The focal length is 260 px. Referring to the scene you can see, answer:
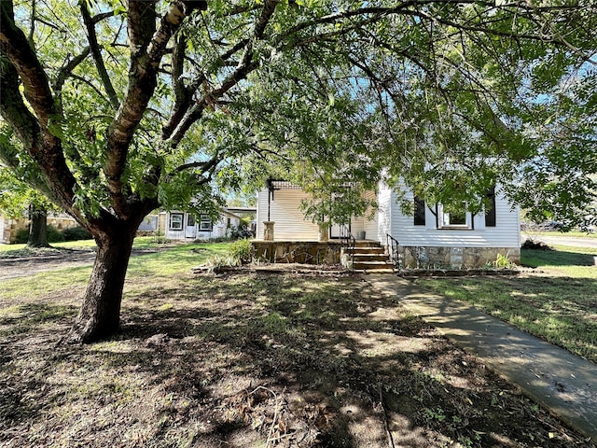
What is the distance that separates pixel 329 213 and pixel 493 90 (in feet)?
13.9

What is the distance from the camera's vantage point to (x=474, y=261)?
9891mm

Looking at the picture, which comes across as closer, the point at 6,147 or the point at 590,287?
the point at 6,147

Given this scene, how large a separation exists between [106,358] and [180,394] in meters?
1.20

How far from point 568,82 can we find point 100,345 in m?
6.81

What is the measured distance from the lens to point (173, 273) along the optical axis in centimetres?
808

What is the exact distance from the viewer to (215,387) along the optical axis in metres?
2.40

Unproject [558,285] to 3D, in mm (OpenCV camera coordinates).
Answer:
(6944, 1633, 7008)

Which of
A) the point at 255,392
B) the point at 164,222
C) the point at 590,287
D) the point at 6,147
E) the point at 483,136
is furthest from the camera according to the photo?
the point at 164,222

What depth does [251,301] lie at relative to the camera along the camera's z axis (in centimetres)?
514

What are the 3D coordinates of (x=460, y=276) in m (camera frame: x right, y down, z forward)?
(5.24, 1.71, 8.49)

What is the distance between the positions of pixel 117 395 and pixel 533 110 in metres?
5.82

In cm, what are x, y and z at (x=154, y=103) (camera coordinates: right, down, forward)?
(-302, -253, 549)

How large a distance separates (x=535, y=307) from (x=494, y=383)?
11.8 ft

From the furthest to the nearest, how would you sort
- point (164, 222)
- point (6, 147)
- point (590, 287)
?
1. point (164, 222)
2. point (590, 287)
3. point (6, 147)

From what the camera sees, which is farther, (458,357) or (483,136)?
(483,136)

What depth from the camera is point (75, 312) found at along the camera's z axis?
4.36 m

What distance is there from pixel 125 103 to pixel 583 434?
172 inches

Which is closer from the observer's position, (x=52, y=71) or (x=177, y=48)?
(x=177, y=48)

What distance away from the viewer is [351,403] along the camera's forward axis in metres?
2.19

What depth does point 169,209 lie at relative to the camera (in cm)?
283

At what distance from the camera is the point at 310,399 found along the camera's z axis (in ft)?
7.27

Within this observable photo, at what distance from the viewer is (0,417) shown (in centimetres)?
200
